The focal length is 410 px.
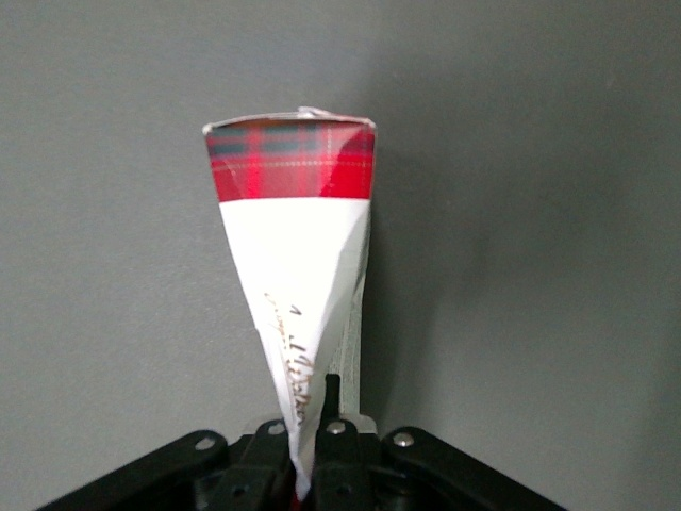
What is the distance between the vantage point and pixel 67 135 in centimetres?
20.4

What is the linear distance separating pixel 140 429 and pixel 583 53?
11.92 inches

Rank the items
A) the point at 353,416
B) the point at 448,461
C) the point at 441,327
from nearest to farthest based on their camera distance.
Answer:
the point at 448,461
the point at 353,416
the point at 441,327

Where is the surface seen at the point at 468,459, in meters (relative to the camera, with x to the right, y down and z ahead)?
(0.031, 0.048, 0.100)

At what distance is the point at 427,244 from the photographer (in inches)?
8.41

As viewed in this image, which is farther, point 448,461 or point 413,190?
point 413,190

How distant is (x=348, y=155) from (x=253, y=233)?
3.4 centimetres

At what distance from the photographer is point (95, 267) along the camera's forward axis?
0.214 metres

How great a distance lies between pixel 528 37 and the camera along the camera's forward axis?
19.8 centimetres

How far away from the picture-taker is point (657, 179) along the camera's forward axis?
209 mm

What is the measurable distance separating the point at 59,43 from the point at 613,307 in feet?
1.017

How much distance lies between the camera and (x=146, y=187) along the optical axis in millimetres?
208

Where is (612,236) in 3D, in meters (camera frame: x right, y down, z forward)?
(0.140, -0.013, 0.214)

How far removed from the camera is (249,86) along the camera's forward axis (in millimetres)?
200

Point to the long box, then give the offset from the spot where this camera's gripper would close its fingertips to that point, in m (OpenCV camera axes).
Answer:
[297,257], offset (-0.001, -0.053, -0.049)

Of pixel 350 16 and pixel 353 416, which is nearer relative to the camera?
pixel 353 416

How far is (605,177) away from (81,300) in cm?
28.0

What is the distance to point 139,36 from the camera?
0.196 meters
